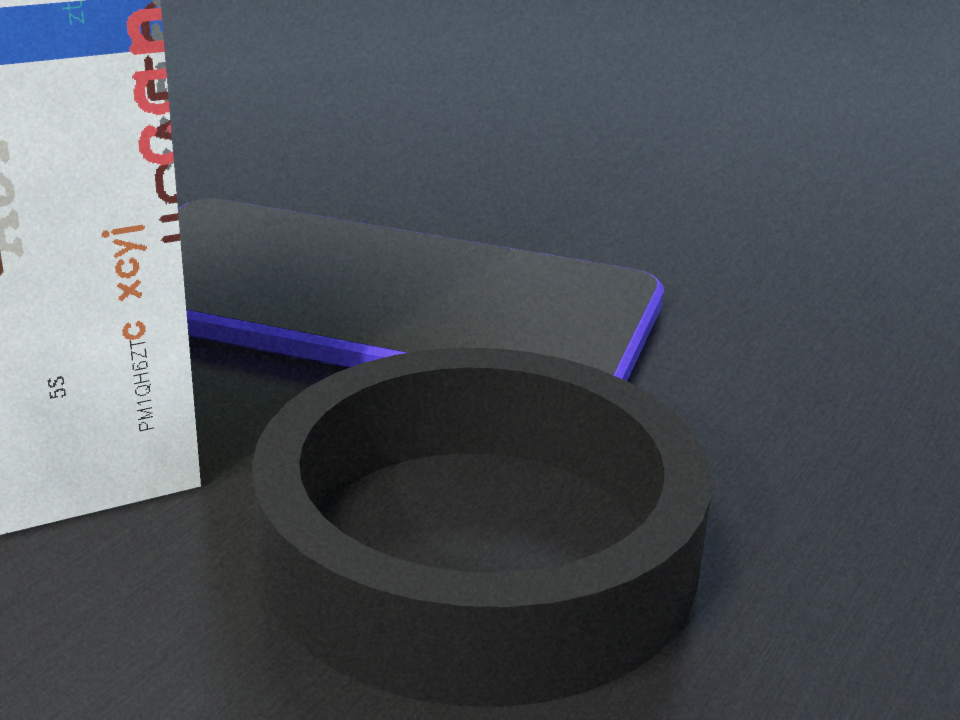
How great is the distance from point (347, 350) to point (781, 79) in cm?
32.1

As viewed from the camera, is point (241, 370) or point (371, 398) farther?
point (241, 370)

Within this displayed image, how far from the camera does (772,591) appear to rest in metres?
0.280

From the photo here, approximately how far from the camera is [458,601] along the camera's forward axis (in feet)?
0.778

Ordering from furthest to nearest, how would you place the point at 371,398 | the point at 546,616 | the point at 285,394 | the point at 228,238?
the point at 228,238 → the point at 285,394 → the point at 371,398 → the point at 546,616

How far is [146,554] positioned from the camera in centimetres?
28.4

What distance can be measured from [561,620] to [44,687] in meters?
0.098

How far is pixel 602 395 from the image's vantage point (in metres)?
0.301

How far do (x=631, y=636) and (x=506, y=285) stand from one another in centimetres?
15.3

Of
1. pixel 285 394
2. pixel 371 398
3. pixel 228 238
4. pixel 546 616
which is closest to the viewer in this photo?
pixel 546 616

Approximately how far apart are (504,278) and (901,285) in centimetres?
12.6

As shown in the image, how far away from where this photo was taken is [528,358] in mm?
315

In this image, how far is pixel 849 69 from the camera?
0.611m

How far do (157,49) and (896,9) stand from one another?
1.812 ft

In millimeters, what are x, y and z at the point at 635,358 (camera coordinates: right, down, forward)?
(42, 0, 359)

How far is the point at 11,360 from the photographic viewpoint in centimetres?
27.0

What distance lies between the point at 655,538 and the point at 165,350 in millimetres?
112

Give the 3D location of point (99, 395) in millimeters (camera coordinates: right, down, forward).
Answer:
(-81, 8, 282)

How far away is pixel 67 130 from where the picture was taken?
0.831ft

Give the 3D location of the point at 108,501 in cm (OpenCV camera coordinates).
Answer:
(-8.3, 3.2, 29.5)

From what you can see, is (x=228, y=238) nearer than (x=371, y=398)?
No

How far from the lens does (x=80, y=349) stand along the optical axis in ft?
0.904

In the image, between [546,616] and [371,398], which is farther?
[371,398]
